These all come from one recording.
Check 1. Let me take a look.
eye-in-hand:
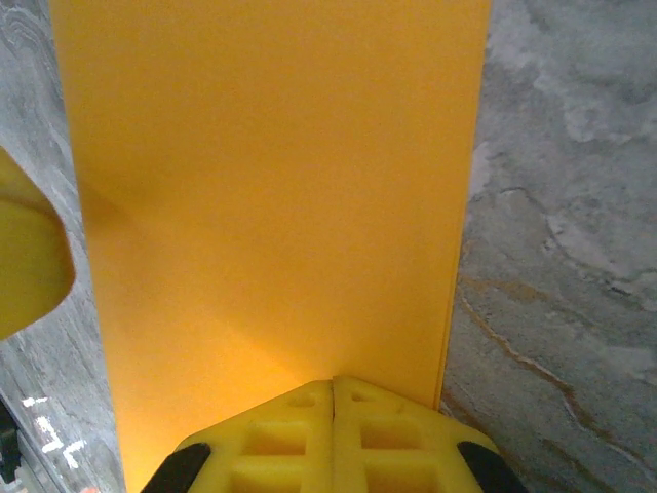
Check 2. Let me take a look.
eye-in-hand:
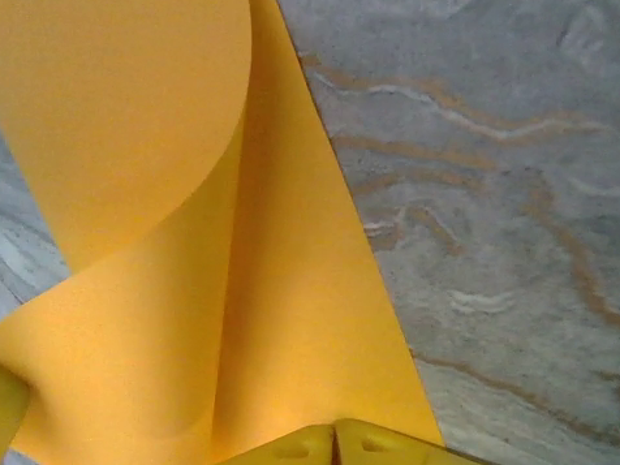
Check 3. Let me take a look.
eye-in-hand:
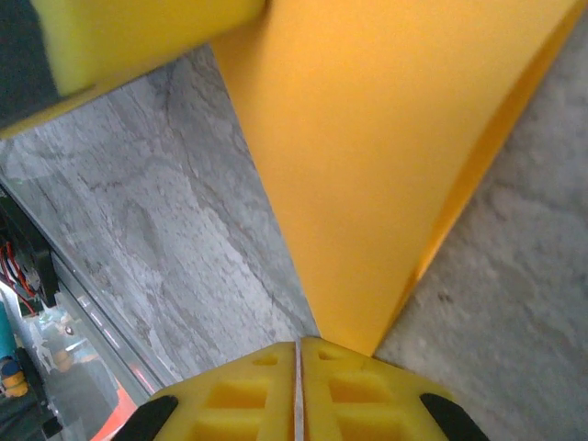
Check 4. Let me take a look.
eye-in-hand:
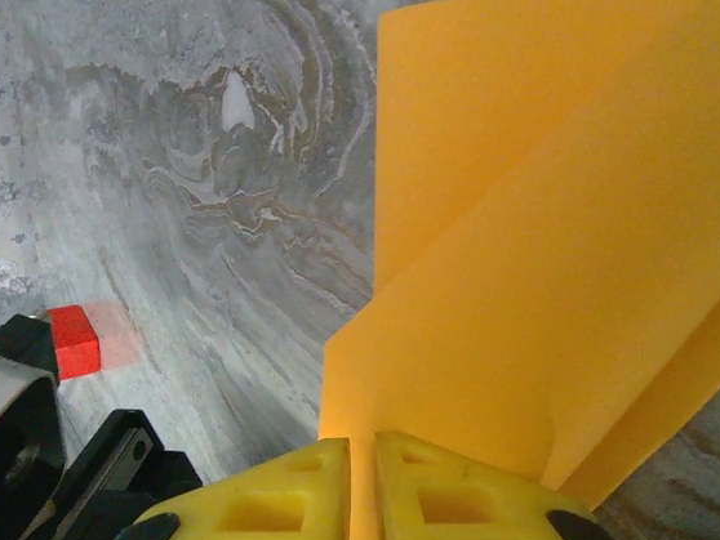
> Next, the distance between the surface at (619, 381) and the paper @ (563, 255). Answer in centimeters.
2.0 centimetres
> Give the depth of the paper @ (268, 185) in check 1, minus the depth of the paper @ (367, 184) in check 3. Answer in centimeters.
2.6 centimetres
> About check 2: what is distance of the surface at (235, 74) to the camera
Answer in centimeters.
7.8 centimetres
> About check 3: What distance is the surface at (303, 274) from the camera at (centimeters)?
8.5 centimetres
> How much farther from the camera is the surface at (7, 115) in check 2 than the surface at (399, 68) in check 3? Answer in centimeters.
8.1 centimetres
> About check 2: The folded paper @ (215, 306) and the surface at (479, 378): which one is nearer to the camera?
the surface at (479, 378)
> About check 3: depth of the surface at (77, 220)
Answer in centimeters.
19.5 centimetres
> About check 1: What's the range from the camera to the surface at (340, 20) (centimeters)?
7.1 centimetres
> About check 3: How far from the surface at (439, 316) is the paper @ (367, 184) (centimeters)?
2.8 centimetres
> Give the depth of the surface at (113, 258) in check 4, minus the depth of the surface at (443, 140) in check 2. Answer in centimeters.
24.6 centimetres
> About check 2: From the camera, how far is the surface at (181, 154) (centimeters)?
9.3 centimetres
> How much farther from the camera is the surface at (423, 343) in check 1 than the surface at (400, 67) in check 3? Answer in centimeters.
2.3 centimetres
